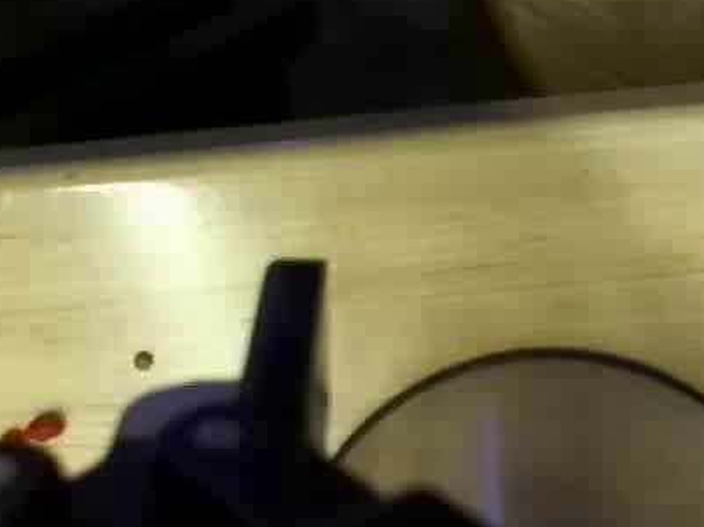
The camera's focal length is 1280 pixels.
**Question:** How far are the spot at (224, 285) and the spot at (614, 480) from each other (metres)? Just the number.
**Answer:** 0.13

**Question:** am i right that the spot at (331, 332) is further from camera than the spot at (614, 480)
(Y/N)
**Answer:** Y.

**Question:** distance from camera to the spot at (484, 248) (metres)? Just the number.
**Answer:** 0.36

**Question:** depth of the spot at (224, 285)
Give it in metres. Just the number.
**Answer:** 0.37

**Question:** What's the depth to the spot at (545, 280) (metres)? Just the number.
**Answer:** 0.36

